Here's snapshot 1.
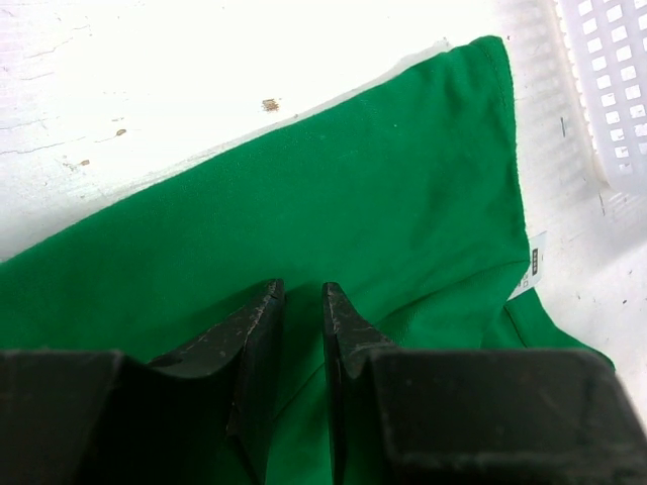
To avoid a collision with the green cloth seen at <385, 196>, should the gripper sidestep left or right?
left
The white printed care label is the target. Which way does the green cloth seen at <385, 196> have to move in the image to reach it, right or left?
right
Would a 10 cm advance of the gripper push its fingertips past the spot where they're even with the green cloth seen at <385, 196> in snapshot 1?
Yes.
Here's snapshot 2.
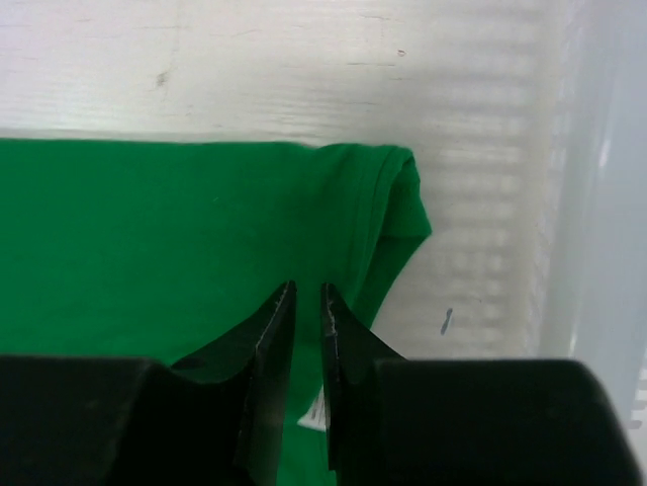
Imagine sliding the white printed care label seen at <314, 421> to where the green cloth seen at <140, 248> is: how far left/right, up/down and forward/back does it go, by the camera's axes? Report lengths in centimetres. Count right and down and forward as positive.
[-7.4, -7.9, -1.2]
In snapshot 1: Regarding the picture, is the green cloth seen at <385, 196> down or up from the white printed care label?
up
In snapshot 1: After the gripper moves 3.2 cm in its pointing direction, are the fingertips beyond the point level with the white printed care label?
No.
